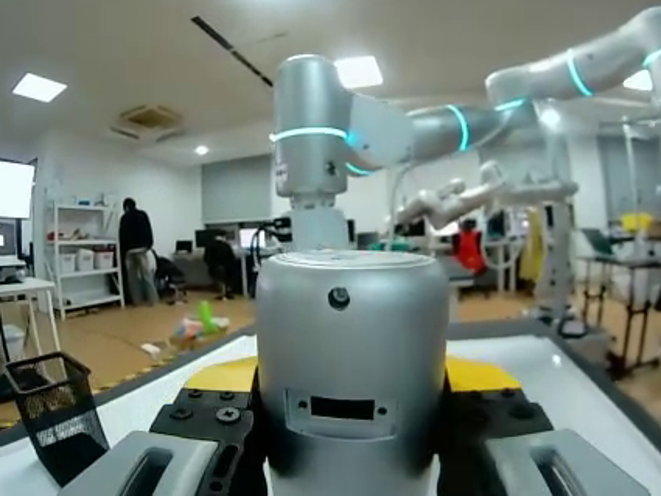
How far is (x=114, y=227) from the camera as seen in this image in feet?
14.510

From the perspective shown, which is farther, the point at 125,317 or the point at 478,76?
the point at 125,317

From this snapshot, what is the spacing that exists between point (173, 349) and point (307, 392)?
3.087 metres

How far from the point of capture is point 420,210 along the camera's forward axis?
1.607m

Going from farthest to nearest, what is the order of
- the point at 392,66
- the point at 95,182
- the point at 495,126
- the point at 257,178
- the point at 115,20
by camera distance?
the point at 257,178
the point at 95,182
the point at 392,66
the point at 115,20
the point at 495,126

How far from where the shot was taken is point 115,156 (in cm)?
437.5

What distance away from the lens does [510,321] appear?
63.2 centimetres

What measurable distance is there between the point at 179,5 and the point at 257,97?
5.880 ft

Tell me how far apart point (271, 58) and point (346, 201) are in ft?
9.586

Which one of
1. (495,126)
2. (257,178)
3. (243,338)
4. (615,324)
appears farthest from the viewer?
(257,178)

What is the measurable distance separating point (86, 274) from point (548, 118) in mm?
6774

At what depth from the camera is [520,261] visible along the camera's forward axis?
14.322ft

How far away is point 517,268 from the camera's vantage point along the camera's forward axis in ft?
14.447

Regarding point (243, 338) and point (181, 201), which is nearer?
point (243, 338)

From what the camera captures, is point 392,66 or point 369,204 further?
point 369,204

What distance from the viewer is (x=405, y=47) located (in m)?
2.531

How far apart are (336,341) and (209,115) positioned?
4492mm

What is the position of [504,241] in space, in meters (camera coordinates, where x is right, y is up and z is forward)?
(2.591, 0.053, 4.447)

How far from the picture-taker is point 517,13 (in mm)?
1788

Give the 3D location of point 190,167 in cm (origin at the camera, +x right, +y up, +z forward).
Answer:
(-277.3, 152.5, 593.0)

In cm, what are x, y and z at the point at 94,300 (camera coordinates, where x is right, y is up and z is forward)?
(-337.8, -83.0, 378.5)

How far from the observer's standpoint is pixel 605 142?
3706 millimetres

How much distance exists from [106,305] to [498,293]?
5750 millimetres
